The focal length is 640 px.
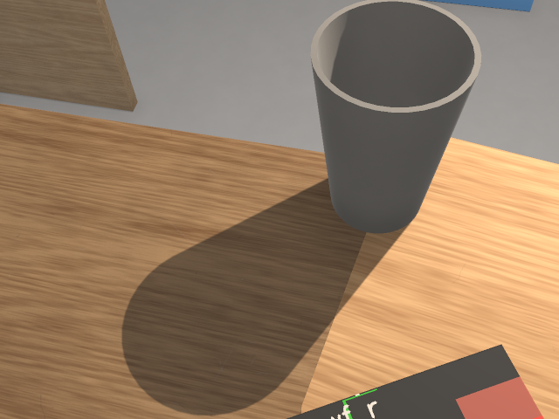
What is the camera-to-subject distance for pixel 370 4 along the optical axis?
316 mm

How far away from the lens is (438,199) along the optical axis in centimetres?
38.5

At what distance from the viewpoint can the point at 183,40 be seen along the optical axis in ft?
5.75

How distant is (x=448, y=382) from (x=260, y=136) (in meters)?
1.29

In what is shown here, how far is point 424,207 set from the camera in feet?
1.25

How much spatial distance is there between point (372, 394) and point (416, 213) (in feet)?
0.42

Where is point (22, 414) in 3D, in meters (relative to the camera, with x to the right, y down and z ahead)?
(-0.130, 0.104, 0.322)

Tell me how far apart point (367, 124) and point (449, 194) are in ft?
0.41

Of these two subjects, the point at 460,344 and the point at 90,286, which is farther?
the point at 90,286

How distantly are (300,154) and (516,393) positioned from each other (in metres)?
0.20

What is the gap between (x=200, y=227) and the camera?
382mm

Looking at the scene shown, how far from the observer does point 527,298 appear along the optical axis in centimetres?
34.5

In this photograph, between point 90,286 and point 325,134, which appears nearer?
point 325,134

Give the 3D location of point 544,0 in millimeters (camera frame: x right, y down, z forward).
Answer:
(741, -584, 1777)

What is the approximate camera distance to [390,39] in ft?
1.09

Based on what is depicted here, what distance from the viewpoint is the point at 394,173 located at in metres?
0.32

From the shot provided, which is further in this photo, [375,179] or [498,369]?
[375,179]
